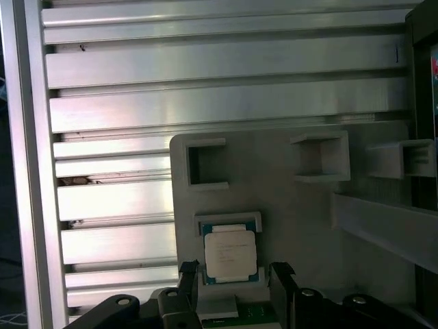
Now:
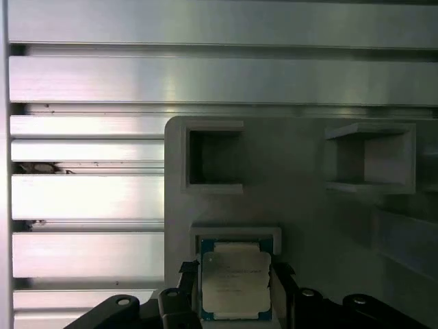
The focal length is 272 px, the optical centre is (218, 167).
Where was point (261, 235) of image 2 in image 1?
[246, 218]
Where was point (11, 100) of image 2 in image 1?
[53, 131]
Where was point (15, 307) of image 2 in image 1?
[67, 286]
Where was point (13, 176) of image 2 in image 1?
[58, 188]
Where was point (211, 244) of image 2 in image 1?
[209, 227]
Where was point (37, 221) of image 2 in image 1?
[77, 221]
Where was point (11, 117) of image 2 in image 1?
[54, 144]
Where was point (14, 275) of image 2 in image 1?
[64, 262]
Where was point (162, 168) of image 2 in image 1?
[169, 174]
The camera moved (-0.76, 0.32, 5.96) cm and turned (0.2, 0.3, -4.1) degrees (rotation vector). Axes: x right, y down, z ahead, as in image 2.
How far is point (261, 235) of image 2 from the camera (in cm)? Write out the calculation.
Match in image 1: (246, 218)
Lens distortion: small
Without the rotation = (246, 218) rotated by (-0.2, -0.3, 4.1) degrees = (241, 221)
Disparity in x = 241 − 261 = -20 px
Pixels from centre = 241 − 218 = 23 px
Depth = (focal length × move right − pixels from centre × move ahead) ÷ disparity = (272 × (-0.76) − 23 × 5.96) ÷ (-20) = (-206.72 − 137.08) ÷ (-20) = -343.8 ÷ (-20) = 17.2 cm
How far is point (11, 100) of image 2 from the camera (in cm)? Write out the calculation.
Match in image 1: (53, 131)
Lens distortion: small
Without the rotation = (53, 131) rotated by (-0.2, -0.3, 4.1) degrees = (54, 120)
Disparity in x = 54 − 11 = 43 px
Pixels from centre = 54 − 218 = -164 px
Depth = (focal length × move right − pixels from centre × move ahead) ÷ disparity = (272 × (-0.76) − (-164) × 5.96) ÷ 43 = (-206.72 − (-977.44)) ÷ 43 = 770.72 ÷ 43 = 17.9 cm
